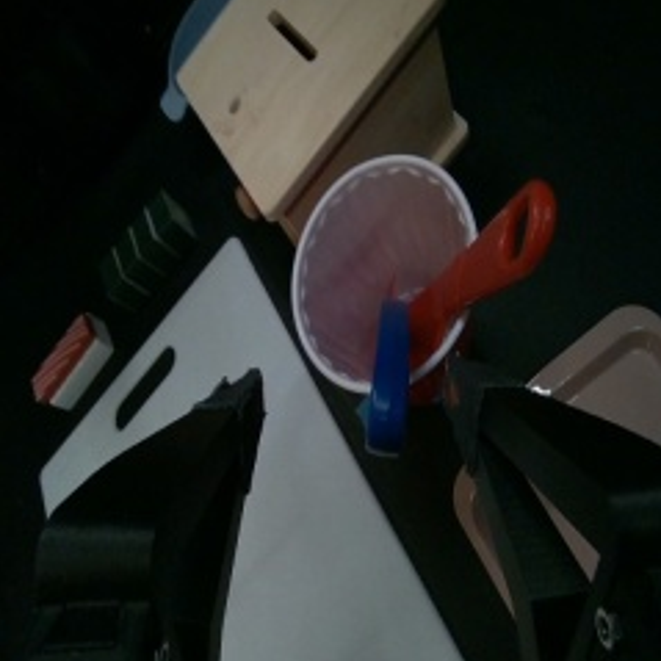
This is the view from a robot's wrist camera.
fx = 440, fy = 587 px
(1) From where this photo was taken, how far away is the point at (70, 300)?
Solution: approximately 51.4 centimetres
(2) Depth check: which is nearer the camera, the point at (53, 275) or the point at (485, 211)?
Solution: the point at (485, 211)
(3) what depth is the point at (225, 73) at
Solution: approximately 32.0 centimetres
(4) The point at (120, 283) vs the point at (460, 277), which is nearer the lens?
Solution: the point at (460, 277)
(5) Not the pixel distance, the real one: how far is the point at (485, 211) from the point at (120, 283)?
Solution: approximately 34.2 centimetres
(6) What's the depth of the point at (98, 576) in this frame?
Solution: approximately 7.0 centimetres
(7) How far is the point at (225, 73) from the point at (53, 275)?
Solution: approximately 36.1 centimetres
